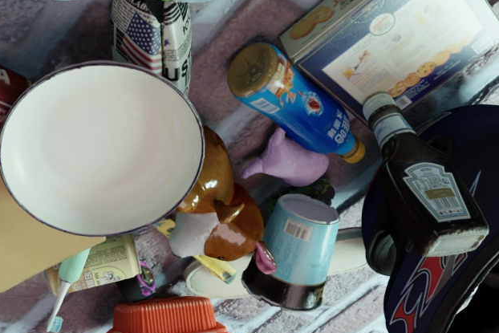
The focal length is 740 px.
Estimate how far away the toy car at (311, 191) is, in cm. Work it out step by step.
Edges: (261, 209), (335, 192)
Actual size ≈ 9.9 cm
Size in the image = √((335 − 261)² + (209 − 192)²) = 76 px
Distance = focal length × actual size / size in the image = 740 × 9.9 / 76 = 96.4 cm
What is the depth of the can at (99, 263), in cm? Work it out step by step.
Edges: (45, 277), (137, 254)
Actual size ≈ 11.9 cm
Size in the image = √((137 − 45)² + (277 − 254)²) = 95 px
Distance = focal length × actual size / size in the image = 740 × 11.9 / 95 = 92.7 cm
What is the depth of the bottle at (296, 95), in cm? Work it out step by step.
Edges: (237, 52), (357, 162)
Actual size ≈ 17.9 cm
Size in the image = √((357 − 237)² + (162 − 52)²) = 163 px
Distance = focal length × actual size / size in the image = 740 × 17.9 / 163 = 81.3 cm
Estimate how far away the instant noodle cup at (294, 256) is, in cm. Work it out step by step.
Edges: (321, 201), (272, 305)
Actual size ≈ 14.3 cm
Size in the image = √((321 − 272)² + (305 − 201)²) = 115 px
Distance = focal length × actual size / size in the image = 740 × 14.3 / 115 = 92.0 cm
